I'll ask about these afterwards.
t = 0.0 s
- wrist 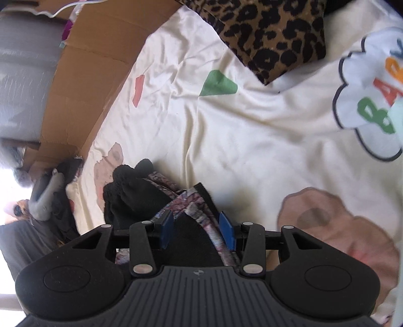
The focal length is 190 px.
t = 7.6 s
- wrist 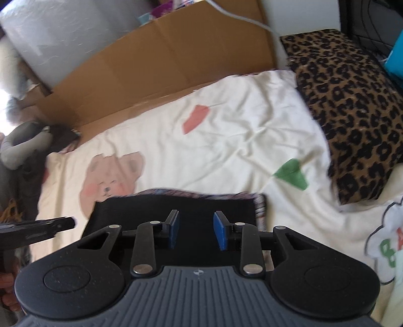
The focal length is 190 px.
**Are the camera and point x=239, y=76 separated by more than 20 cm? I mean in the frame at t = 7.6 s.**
yes

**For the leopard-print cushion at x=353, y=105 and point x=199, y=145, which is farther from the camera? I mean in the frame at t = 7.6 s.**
My answer is point x=199, y=145.

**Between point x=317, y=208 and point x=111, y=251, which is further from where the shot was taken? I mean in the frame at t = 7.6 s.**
It's point x=317, y=208.

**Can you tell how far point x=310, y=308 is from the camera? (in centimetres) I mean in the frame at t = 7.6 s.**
3.5 cm.

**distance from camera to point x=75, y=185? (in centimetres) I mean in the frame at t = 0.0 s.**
Roughly 63.2 cm from the viewpoint.

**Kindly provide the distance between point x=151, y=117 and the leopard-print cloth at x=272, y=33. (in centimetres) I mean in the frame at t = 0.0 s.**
Around 24.9 cm.

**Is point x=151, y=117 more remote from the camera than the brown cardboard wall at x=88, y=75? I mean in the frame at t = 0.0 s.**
no

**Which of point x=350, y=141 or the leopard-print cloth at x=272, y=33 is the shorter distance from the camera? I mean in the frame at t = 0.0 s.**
Closer: point x=350, y=141

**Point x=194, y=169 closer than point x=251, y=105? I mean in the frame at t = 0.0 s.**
no

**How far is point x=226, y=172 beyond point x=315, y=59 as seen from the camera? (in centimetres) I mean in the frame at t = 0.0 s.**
Roughly 8.2 cm farther from the camera.

